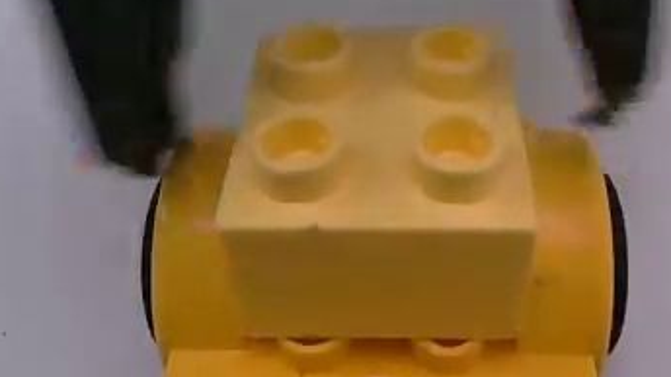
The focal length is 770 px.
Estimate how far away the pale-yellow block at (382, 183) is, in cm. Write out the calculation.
Actual span ≈ 3.2 cm
Opposite edges: (225, 183), (531, 183)
Span in pixels = 531 - 225 = 306 px
Depth = focal length × actual span / span in pixels = 770 × 3.2 / 306 = 8.1 cm
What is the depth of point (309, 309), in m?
0.085
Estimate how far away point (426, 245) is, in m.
0.078
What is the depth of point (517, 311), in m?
0.085
